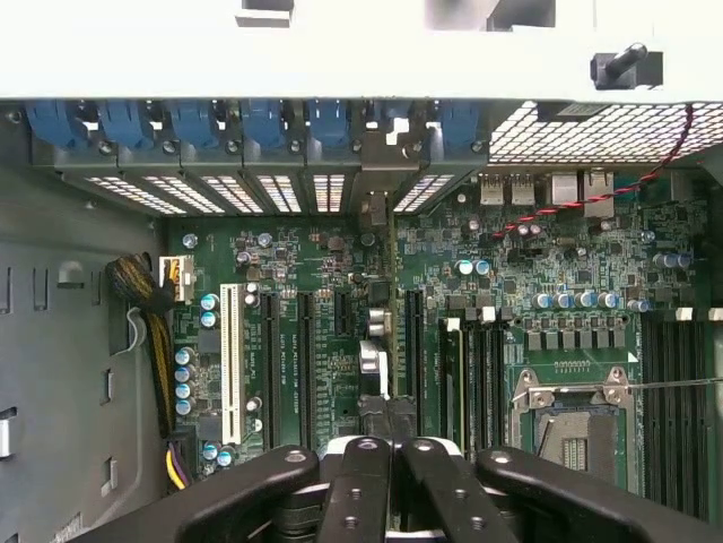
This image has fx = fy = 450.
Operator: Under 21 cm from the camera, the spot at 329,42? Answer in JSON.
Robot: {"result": true}
